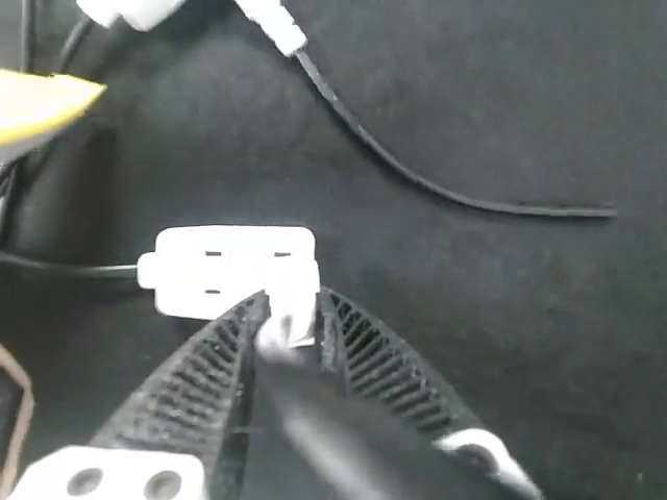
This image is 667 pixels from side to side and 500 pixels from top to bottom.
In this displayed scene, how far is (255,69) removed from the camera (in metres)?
0.17

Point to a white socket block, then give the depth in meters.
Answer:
(224, 266), 0.148 meters

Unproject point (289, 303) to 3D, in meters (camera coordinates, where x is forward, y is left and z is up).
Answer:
(0.128, 0.010, -0.016)

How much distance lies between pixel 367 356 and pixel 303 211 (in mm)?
73

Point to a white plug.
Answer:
(293, 302)

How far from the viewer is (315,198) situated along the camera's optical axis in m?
0.16

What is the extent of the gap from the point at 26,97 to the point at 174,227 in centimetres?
5.8

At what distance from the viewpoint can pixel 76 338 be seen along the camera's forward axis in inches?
6.57

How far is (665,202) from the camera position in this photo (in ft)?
0.51

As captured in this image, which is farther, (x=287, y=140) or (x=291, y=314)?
(x=287, y=140)

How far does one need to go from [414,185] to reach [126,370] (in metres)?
0.12

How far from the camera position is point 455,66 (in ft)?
0.53

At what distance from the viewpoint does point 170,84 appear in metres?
0.17

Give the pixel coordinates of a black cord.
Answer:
(63,271)

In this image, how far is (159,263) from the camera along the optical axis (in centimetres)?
15.3

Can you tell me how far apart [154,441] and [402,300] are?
0.10 meters

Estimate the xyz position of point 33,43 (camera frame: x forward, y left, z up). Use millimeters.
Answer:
(172, 107, 73)

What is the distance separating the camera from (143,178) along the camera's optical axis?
0.17 m

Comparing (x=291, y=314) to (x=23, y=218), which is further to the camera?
(x=23, y=218)
